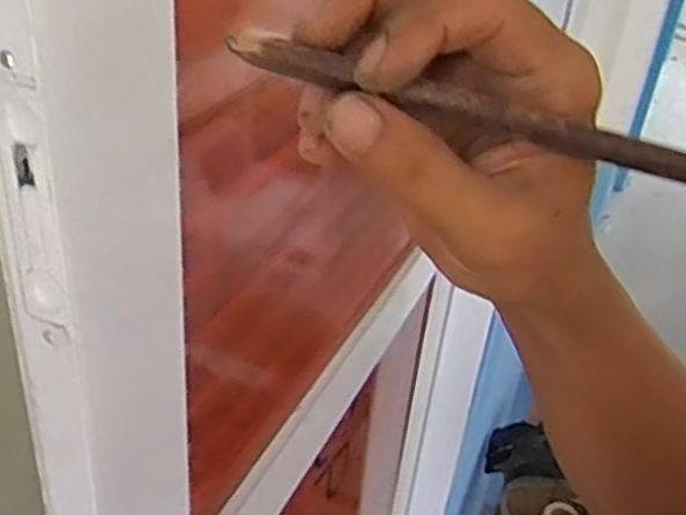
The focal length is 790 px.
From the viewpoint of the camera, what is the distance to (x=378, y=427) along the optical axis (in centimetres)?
139.6

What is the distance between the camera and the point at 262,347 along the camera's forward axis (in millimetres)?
734

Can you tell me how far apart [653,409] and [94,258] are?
0.253m

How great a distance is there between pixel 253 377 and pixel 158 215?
388 millimetres

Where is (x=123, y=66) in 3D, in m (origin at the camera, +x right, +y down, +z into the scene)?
(-0.092, -0.080, 0.331)

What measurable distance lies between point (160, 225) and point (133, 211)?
0.076ft

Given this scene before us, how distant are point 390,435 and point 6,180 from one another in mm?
1154

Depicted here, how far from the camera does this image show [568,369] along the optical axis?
33.1 centimetres

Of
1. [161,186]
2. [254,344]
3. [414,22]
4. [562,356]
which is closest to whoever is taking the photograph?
[414,22]

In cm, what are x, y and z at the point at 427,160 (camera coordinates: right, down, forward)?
(2.5, -2.9, 23.6)

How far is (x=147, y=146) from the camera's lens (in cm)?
35.7

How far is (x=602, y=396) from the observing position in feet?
1.101

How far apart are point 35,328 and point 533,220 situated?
229mm

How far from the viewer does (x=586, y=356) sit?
1.060 feet

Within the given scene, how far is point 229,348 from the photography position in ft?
2.392

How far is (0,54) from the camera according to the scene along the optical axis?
28.6cm

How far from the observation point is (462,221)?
0.789 feet

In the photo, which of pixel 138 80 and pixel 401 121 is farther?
pixel 138 80

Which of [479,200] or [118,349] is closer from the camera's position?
[479,200]

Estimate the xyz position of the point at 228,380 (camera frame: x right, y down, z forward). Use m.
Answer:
(-0.107, 0.115, 0.736)

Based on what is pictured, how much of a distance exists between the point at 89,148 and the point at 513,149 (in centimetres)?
17.5

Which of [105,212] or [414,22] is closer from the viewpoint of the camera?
[414,22]

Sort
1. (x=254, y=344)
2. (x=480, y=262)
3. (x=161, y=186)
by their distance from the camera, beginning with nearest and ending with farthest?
(x=480, y=262) → (x=161, y=186) → (x=254, y=344)
